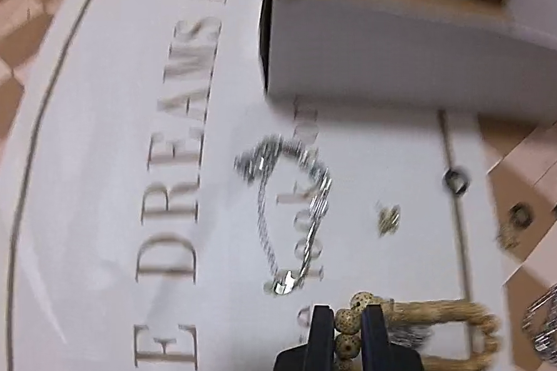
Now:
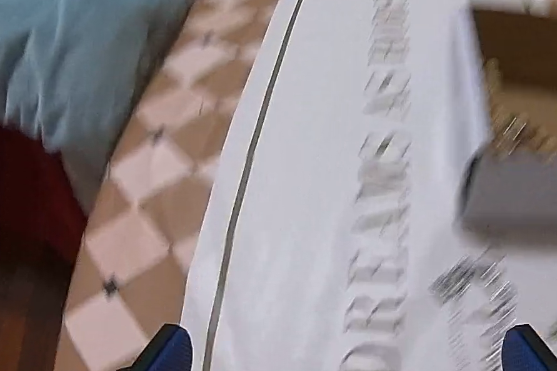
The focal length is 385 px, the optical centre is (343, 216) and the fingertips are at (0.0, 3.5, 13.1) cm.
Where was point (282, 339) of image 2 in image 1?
[77, 234]
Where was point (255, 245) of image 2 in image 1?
[57, 139]
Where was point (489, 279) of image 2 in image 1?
[302, 156]
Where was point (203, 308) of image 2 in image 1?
[7, 212]
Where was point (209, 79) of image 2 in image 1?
out of view
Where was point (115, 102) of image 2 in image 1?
out of view
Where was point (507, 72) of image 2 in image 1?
out of view
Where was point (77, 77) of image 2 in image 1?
out of view
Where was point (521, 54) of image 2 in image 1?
out of view
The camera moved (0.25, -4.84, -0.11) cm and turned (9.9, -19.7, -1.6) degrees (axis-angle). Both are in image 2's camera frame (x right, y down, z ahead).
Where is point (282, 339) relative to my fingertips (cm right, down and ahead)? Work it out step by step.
In image 1: (77, 234)
Lens distortion: too large to triangulate
Estimated depth ≈ 18.8 cm
Right of the camera ≈ -3.2 cm
Down from the camera ≈ 6.3 cm
Offset = (right, down, depth) − fingertips = (-3.2, 6.3, 18.8) − (0.0, 3.5, 13.1) = (-3.2, 2.8, 5.7) cm
Would closing now pinch that exact spot? no
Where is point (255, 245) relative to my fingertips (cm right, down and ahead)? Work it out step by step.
In image 1: (57, 139)
Lens distortion: too large to triangulate
Estimated depth ≈ 21.4 cm
Right of the camera = (x − centre x) × depth / focal length = (255 − 343) × 21.4 / 385 = -4.9 cm
Down from the camera = (y − centre y) × depth / focal length = (245 − 216) × 21.4 / 385 = 1.6 cm
Offset = (right, down, depth) − fingertips = (-4.9, 1.6, 21.4) − (0.0, 3.5, 13.1) = (-4.9, -1.9, 8.3) cm
Would closing now pinch that exact spot? no
